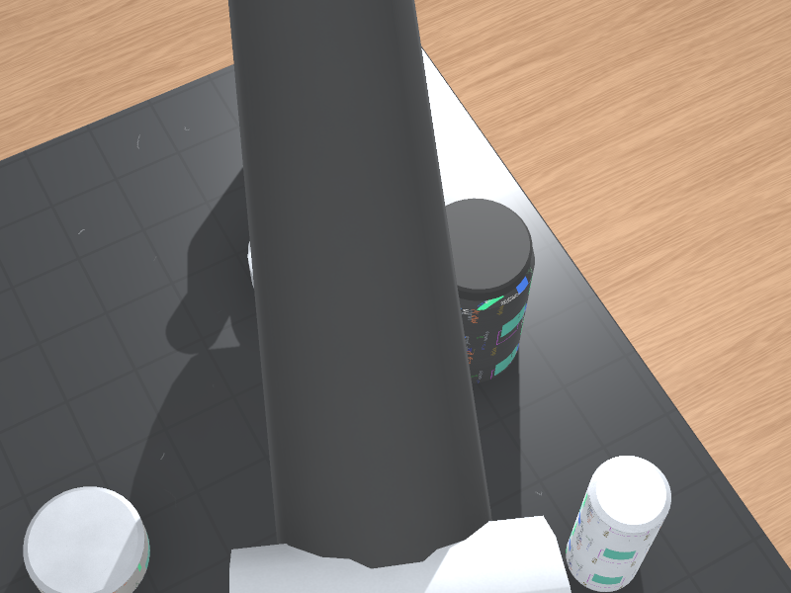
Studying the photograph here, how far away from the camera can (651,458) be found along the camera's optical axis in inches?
41.20

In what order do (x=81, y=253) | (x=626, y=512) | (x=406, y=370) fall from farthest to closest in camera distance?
(x=81, y=253) > (x=626, y=512) > (x=406, y=370)

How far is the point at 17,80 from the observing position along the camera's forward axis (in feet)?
7.619

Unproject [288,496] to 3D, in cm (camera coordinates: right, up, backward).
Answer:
(-3.1, -5.7, -39.5)

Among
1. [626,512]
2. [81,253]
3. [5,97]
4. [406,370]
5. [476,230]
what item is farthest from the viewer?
[5,97]

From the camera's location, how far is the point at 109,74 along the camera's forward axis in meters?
2.331

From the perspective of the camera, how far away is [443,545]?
38.0cm

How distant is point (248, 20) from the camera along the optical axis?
1.484ft

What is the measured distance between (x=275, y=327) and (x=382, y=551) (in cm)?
7.8

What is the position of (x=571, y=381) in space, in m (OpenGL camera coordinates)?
(0.136, -0.066, -1.077)

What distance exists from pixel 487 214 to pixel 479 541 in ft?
2.003

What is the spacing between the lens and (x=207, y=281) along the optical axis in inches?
43.95

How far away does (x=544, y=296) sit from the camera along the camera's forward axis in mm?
1113

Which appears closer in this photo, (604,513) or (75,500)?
(604,513)

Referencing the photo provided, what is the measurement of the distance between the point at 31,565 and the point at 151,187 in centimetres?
34.4

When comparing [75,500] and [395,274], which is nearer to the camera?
[395,274]

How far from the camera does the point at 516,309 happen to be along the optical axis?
3.247 feet

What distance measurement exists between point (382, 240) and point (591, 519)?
534 mm

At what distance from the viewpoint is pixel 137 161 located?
1.172 metres

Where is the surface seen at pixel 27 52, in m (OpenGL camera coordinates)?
(-0.625, 0.413, -2.351)

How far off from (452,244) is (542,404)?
0.173 m

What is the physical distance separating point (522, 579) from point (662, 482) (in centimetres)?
54.6
